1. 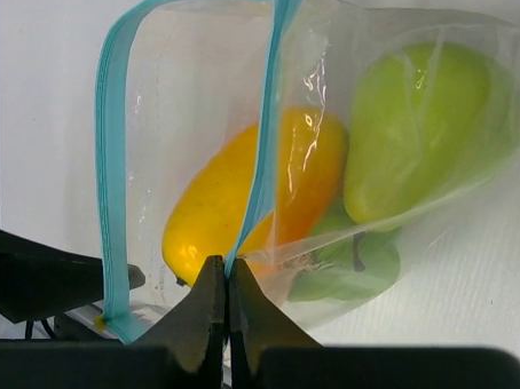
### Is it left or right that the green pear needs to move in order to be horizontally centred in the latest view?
left

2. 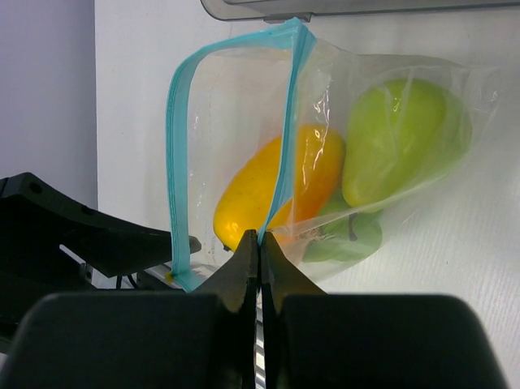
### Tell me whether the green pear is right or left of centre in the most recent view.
right

